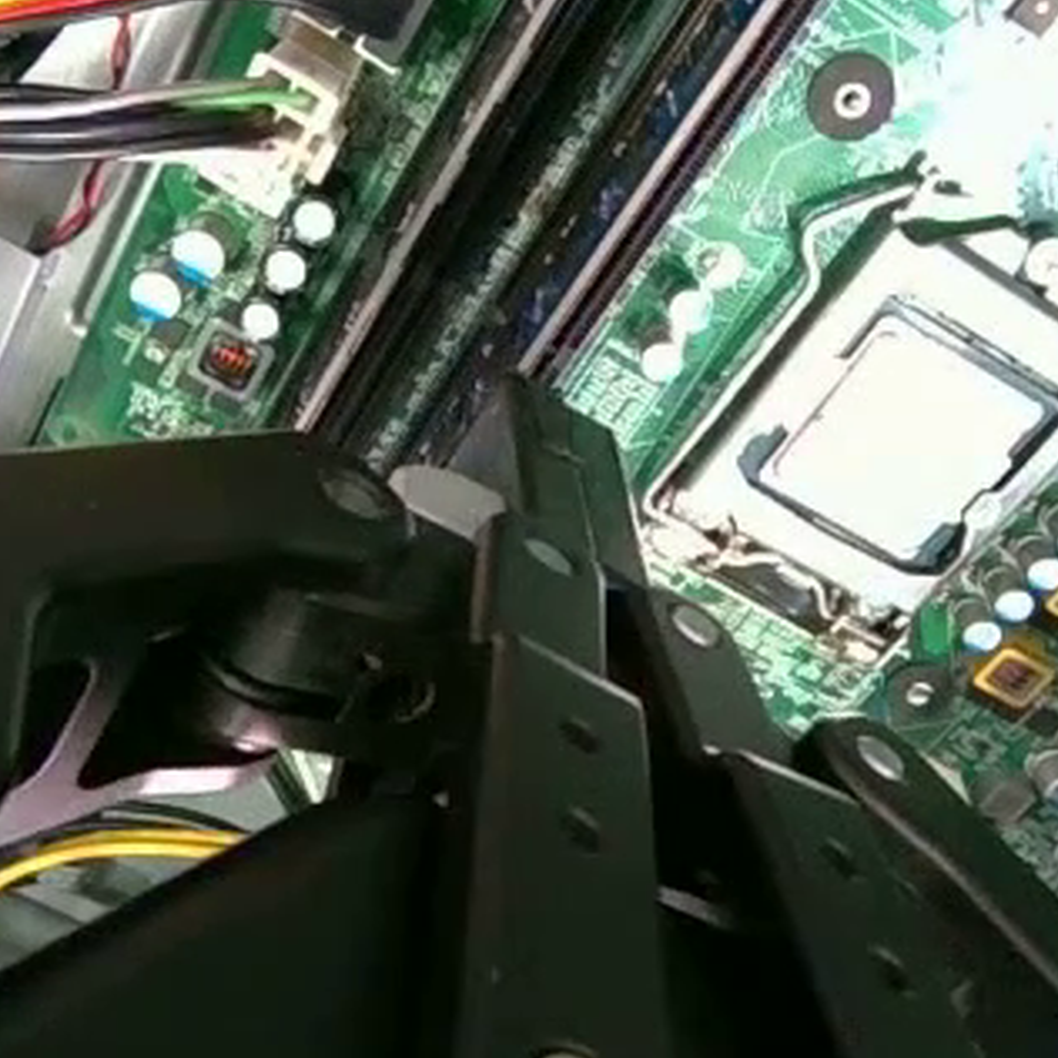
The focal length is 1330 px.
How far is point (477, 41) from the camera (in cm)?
18.2
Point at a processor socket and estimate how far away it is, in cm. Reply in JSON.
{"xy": [925, 393], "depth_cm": 20.1}
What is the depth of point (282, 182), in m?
0.175
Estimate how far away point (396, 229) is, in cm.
18.5
